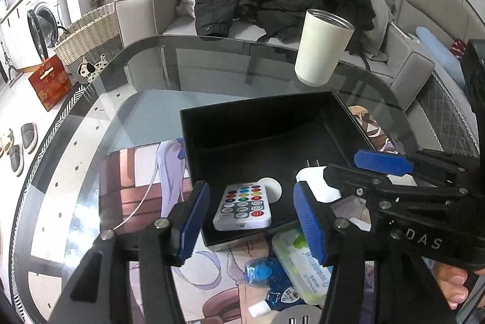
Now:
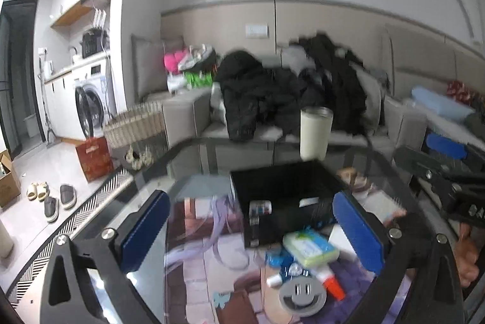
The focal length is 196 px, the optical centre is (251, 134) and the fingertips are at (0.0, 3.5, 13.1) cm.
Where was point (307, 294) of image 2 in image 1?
out of view
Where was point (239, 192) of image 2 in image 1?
[195, 145]
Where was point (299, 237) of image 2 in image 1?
[299, 243]
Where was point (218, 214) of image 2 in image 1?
[169, 179]
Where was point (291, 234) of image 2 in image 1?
[286, 235]
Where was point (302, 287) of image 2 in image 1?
[298, 320]
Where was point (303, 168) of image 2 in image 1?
[305, 101]
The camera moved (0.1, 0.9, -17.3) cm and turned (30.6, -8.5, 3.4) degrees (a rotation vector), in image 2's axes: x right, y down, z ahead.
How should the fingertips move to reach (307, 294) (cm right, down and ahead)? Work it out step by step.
Same point in image 1: out of view, so can't triangulate
Estimated depth ≈ 16.7 cm
Right of the camera ≈ 6.5 cm
Down from the camera ≈ 18.8 cm
Offset = (right, down, depth) − fingertips = (6.5, 18.8, 16.7) − (0.0, 3.5, 13.1) = (6.5, 15.3, 3.6) cm
Between the fingers? no
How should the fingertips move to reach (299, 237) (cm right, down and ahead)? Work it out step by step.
Same point in image 1: (299, 243)
Lens distortion: significant, but it mostly cancels in the depth
With the camera's turn undone = (299, 243) rotated by (-30.6, 8.5, -3.4) degrees = (400, 484)
Parallax in y = 484 − 237 = 247 px
Pixels from centre = 484 − 134 = 350 px
Depth = (focal length × move down − pixels from centre × move ahead) / parallax = (196 × 0.9 − 350 × (-17.3)) / 247 = (176.4 − (-6055)) / 247 = 6231.4 / 247 = 25.2 cm
Right of the camera ≈ 7.0 cm
Down from the camera ≈ 15.0 cm
Offset = (right, down, depth) − fingertips = (7.0, 15.0, 25.2) − (0.0, 3.5, 13.1) = (7.0, 11.5, 12.1) cm
Between the fingers? no
